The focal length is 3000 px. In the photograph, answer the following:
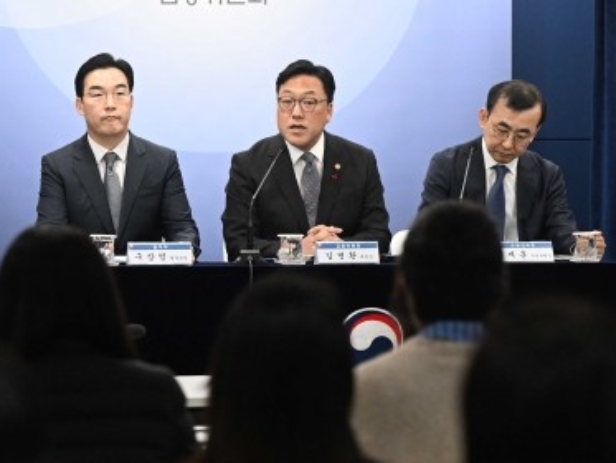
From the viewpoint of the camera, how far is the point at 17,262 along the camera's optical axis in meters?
4.53

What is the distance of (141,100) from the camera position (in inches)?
489

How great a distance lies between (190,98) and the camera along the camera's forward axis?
12479 millimetres

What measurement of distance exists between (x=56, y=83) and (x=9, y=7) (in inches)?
14.5

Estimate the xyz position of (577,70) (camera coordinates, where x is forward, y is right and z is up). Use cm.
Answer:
(1358, 122, 73)

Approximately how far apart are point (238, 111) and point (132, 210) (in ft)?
5.39

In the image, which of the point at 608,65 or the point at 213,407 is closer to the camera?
the point at 213,407

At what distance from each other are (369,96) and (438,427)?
801 cm

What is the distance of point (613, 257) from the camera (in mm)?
13043

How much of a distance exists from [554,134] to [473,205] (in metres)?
8.56

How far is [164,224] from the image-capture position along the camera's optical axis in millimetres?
11102

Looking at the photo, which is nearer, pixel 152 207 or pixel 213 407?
pixel 213 407

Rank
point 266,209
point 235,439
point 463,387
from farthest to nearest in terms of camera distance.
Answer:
point 266,209 > point 235,439 > point 463,387

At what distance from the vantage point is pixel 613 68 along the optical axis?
504 inches

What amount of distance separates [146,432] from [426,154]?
8.23 metres

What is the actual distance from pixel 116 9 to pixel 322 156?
1.68m

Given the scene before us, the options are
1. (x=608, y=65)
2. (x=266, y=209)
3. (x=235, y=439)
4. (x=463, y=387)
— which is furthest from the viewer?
(x=608, y=65)

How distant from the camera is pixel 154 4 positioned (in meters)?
12.4

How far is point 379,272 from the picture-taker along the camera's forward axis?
9406mm

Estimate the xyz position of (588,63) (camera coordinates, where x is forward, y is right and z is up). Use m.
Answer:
(13.62, 1.27, 0.76)

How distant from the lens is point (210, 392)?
3449 mm

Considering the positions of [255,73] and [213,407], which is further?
[255,73]

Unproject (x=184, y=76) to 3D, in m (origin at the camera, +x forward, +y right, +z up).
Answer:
(12.46, -0.52, 0.64)
